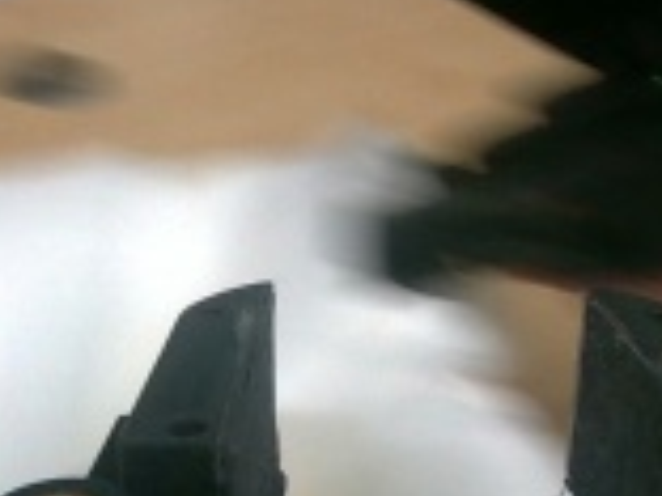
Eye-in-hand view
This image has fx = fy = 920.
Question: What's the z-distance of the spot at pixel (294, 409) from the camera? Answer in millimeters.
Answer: Around 288 mm.

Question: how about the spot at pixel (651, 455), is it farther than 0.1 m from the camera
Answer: no

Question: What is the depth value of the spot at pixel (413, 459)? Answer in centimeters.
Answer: 27.7 cm or so.

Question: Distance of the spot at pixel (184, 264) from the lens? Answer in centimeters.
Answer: Depth: 33.6 cm.

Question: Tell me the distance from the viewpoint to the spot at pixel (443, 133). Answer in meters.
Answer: I'd say 0.430 m.

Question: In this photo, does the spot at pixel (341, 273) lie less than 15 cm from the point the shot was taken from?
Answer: no

